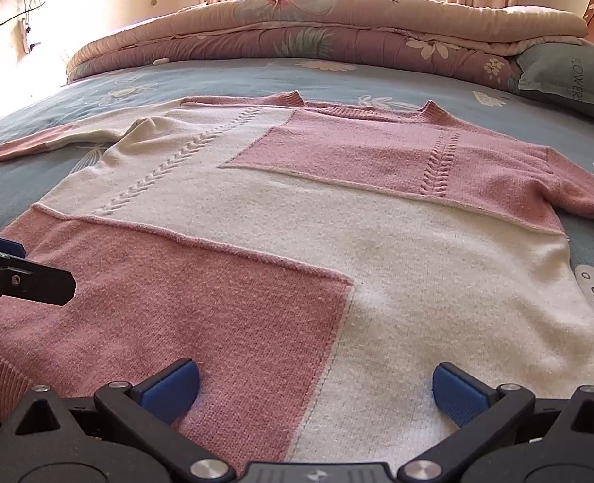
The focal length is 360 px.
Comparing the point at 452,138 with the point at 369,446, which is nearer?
the point at 369,446

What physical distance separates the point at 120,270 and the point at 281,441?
14.0 centimetres

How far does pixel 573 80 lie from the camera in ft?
2.04

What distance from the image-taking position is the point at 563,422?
0.187 ft

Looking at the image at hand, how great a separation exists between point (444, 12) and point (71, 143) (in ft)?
3.09

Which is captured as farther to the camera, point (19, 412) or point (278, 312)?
point (278, 312)

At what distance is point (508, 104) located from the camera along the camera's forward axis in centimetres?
62.5

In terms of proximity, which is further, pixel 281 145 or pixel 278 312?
pixel 281 145

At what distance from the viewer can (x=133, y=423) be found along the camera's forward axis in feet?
0.22

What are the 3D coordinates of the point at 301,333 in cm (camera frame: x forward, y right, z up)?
(16.3, 0.2, -4.2)

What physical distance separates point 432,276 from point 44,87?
2207 millimetres

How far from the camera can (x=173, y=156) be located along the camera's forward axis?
0.33m

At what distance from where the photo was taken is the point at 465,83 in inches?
30.84

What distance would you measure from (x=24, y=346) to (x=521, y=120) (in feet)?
2.33

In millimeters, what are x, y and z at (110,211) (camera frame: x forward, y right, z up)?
(253, -143, 26)

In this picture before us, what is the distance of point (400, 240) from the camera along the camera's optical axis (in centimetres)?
21.8

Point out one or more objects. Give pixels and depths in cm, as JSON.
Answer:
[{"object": "rolled pink quilt", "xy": [330, 29], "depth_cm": 91.9}, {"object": "grey-green pillow", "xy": [587, 83], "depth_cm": 60.9}]

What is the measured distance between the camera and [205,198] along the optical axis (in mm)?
258
